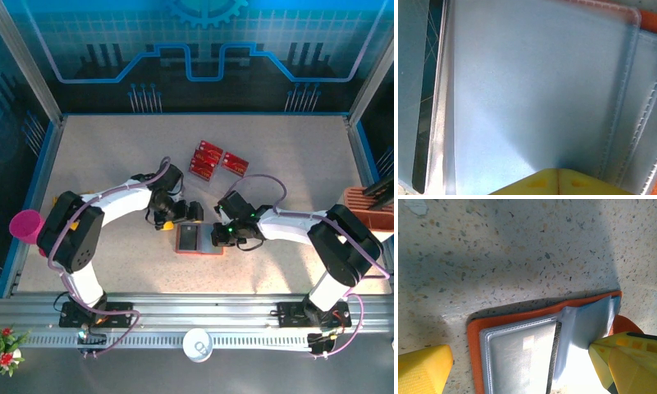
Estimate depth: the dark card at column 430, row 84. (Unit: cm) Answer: approx. 11 cm
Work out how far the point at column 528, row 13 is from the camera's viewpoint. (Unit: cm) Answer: approx. 8 cm
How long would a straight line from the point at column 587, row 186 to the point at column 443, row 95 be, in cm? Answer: approx. 6 cm
